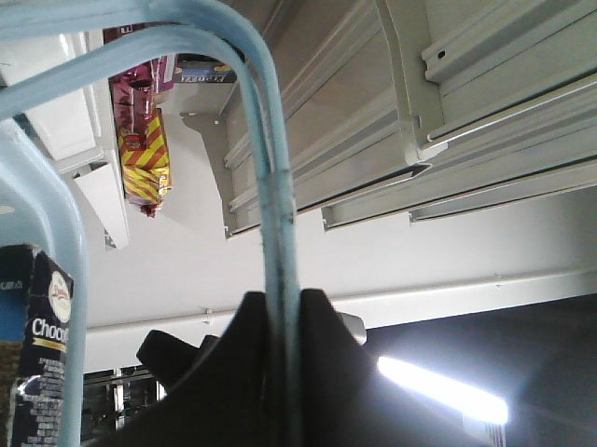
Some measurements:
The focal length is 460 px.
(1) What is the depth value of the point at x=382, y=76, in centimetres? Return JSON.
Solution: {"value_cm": 49.3}
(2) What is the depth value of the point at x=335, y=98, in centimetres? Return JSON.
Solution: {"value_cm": 60.0}
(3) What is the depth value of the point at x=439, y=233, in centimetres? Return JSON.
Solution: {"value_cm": 163.5}
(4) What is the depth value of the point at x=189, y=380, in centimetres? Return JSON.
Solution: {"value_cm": 7.6}
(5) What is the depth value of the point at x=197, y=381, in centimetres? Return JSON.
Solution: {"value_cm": 7.5}
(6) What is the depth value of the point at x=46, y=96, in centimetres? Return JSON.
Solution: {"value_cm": 17.2}
